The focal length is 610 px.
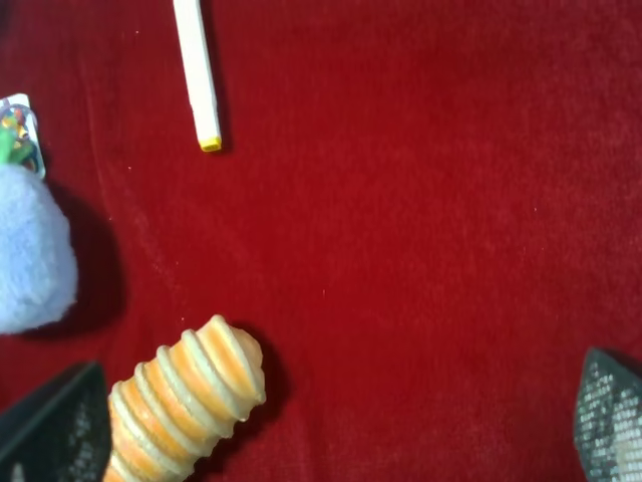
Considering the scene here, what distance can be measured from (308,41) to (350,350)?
0.202 metres

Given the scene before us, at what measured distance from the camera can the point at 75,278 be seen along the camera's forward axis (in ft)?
1.174

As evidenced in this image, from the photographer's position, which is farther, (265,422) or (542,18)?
(542,18)

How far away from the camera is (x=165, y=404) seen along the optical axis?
330 millimetres

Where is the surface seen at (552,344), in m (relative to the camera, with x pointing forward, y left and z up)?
(0.365, -0.136, -0.061)

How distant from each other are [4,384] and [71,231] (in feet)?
0.326

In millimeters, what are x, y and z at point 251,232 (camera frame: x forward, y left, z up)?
(383, 45, 6)

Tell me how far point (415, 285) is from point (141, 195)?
181 millimetres

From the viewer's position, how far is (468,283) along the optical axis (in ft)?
1.223

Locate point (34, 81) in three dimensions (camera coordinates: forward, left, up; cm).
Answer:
(40.4, 18.9, 10.5)

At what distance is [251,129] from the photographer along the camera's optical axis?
394 mm

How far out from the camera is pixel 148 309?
0.377m

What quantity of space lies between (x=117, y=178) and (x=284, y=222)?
110 mm

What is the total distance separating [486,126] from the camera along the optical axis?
0.389 meters

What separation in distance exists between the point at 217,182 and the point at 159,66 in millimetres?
87

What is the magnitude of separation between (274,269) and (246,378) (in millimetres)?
72

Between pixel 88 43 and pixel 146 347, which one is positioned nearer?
pixel 146 347

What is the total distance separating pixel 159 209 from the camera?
387 millimetres

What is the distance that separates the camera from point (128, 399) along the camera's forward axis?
1.098ft

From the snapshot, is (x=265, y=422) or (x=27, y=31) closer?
(x=265, y=422)

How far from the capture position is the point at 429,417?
36.1 centimetres
